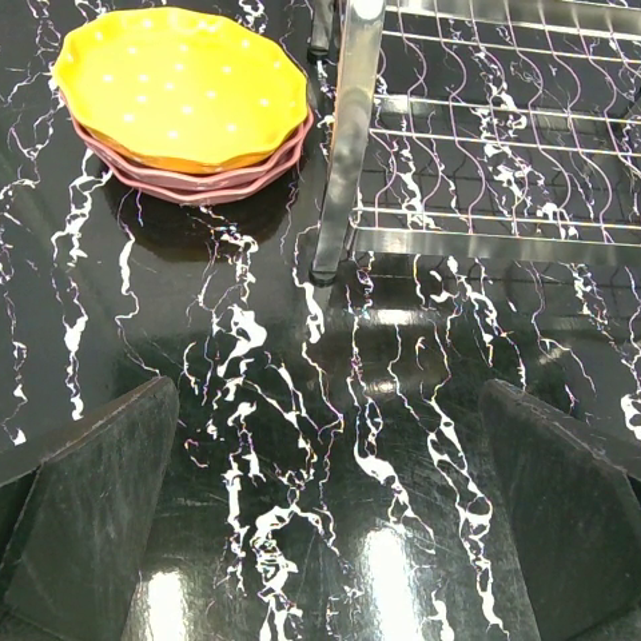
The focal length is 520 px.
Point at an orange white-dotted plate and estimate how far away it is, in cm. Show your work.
Pixel: (191, 94)
Edge pixels: (55, 66), (306, 115)
Apparent size = sqrt((306 - 55)**2 + (115 - 66)**2) = 256 px
Actual size ~ 19.2 cm
Depth = focal length * actual size / apparent size = 520 * 19.2 / 256 = 39.0 cm
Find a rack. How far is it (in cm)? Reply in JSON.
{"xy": [538, 130], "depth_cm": 53.1}
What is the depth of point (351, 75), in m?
0.274
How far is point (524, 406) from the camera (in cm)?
12.0
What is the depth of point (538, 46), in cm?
58.5
